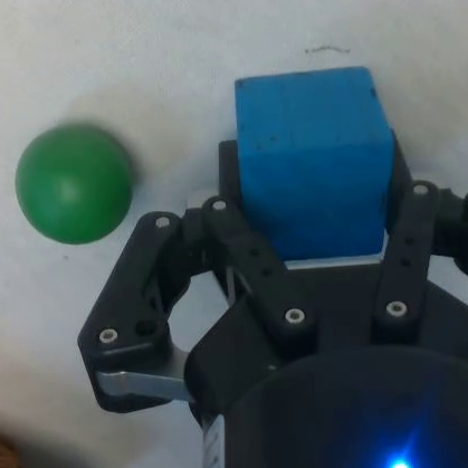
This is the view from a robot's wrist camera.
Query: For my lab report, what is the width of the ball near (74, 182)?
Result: 0.041 m
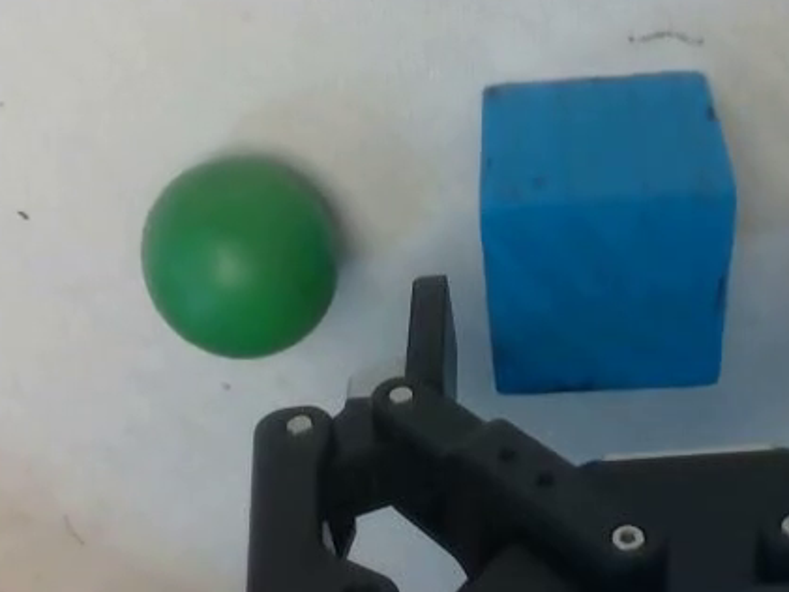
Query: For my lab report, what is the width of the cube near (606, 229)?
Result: 0.048 m
